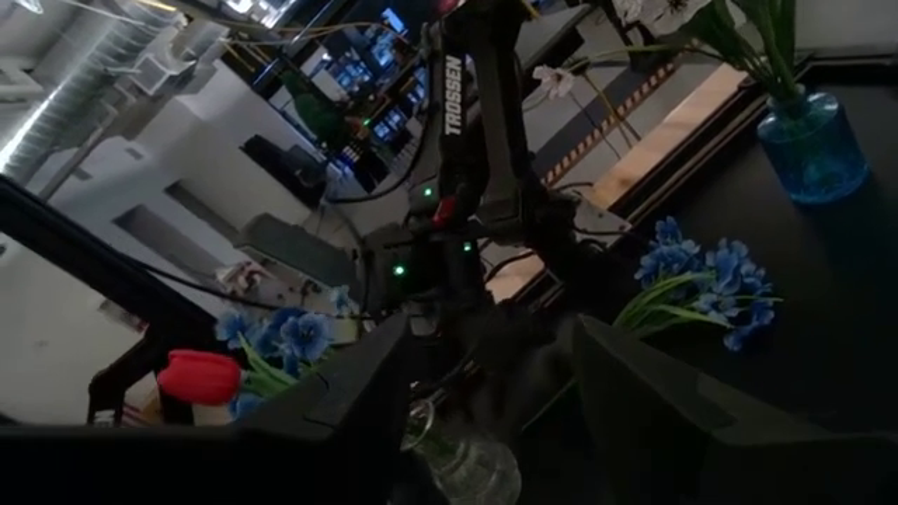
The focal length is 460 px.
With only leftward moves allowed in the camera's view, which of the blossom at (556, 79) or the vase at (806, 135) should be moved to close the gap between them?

The vase

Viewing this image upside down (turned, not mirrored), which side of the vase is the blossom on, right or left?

Right

